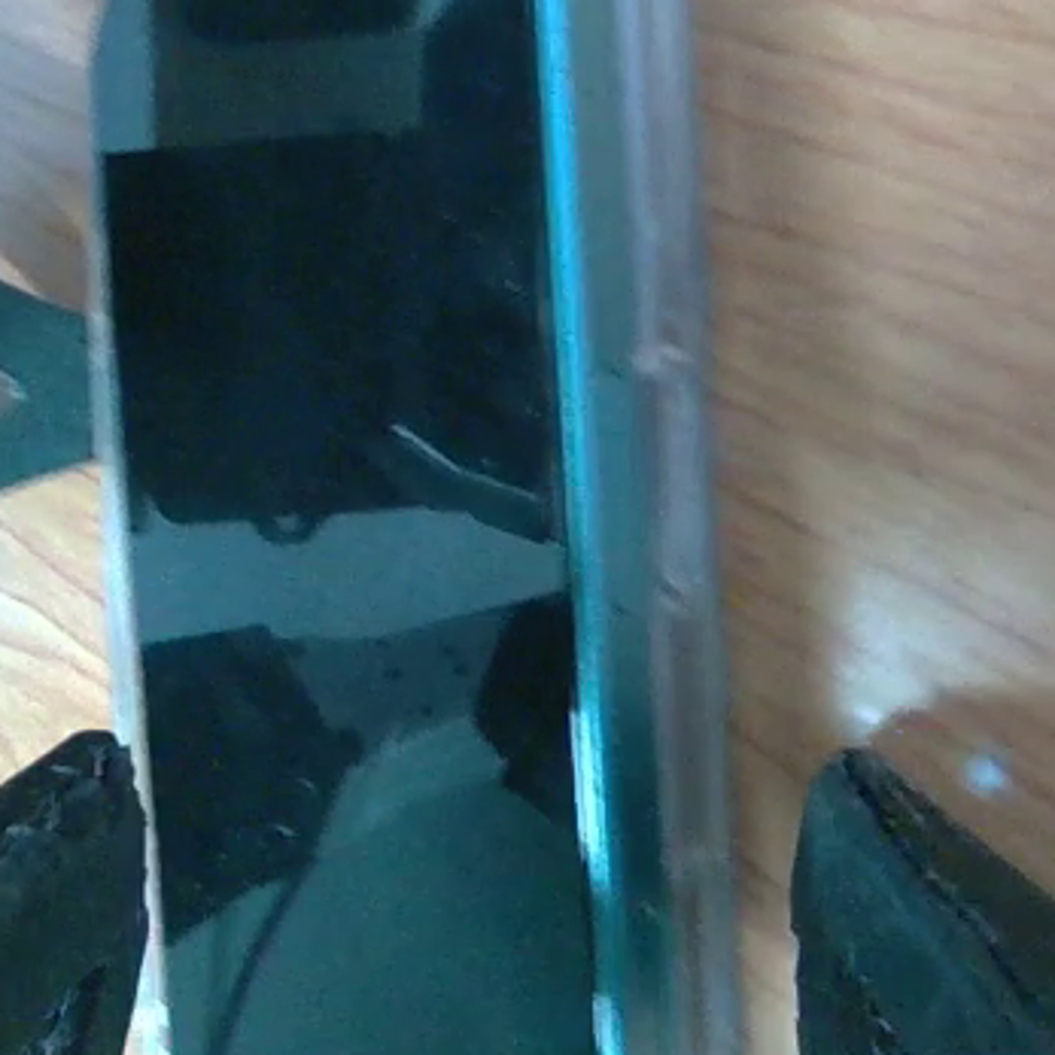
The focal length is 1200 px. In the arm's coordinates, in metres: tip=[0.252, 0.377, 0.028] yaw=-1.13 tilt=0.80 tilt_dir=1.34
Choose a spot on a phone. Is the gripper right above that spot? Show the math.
Phone: pixel (421, 691)
Spot straight below the gripper: (482, 788)
Offset right in the image ≈ -0.006 m
Offset up in the image ≈ 0.007 m
Image right, in the arm's axes = (cos(yaw), sin(yaw)) = (cos(-1.13), sin(-1.13)) = (0.427, -0.904)
Image up, in the arm's axes = (-sin(yaw), cos(yaw)) = (0.904, 0.427)
Move = offset right × image right + offset up × image up = -0.006 × (0.427, -0.904) + 0.007 × (0.904, 0.427) = (0.004, 0.008) m
Target = tip + move = (0.252, 0.377) + (0.004, 0.008) = (0.256, 0.385) m
Length of the move = √(0.004² + 0.008²) = 0.009 m
Lined up (within 0.02 m)? 0.009 < 0.02, so yes
